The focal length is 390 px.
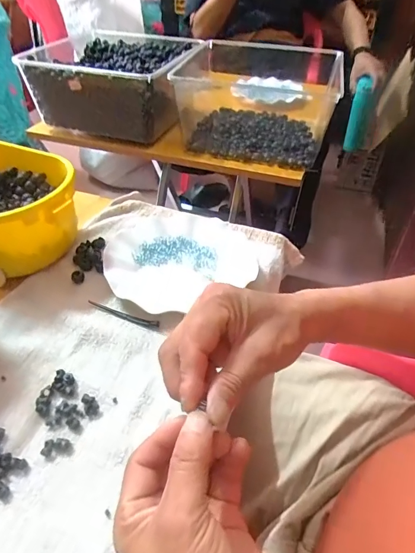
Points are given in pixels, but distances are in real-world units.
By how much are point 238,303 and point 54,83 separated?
682 mm

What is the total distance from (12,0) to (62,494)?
2374 mm

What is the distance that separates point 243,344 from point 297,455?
0.199 metres

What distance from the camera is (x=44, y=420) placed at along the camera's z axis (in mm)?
346

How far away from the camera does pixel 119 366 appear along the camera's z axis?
15.43 inches

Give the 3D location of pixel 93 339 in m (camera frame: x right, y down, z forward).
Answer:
(-0.120, 0.067, 0.411)

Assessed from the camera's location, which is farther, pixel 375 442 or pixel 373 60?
pixel 373 60

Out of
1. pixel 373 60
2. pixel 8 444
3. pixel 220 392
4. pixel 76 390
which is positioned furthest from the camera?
pixel 373 60

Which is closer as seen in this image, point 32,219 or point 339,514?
point 339,514

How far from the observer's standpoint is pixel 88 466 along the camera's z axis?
12.67 inches

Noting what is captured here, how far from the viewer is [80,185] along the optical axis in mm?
1686

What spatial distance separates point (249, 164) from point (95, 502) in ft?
2.018

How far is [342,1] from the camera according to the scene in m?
1.439

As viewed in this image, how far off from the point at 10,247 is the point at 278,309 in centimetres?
32.2

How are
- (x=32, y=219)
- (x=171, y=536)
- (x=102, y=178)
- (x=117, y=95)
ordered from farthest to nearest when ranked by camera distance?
(x=102, y=178)
(x=117, y=95)
(x=32, y=219)
(x=171, y=536)

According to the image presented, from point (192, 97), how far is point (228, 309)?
30.70 inches

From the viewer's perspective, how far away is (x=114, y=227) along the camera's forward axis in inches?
21.94

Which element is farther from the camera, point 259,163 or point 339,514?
point 259,163

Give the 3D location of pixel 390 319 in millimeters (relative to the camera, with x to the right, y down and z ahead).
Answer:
(167, 39, 355)

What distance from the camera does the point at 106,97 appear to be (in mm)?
733

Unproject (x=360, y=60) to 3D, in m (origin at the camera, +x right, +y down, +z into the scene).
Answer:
(0.459, -0.650, 1.171)

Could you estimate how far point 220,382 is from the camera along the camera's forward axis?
0.257 meters

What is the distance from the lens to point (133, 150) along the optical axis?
0.792 meters
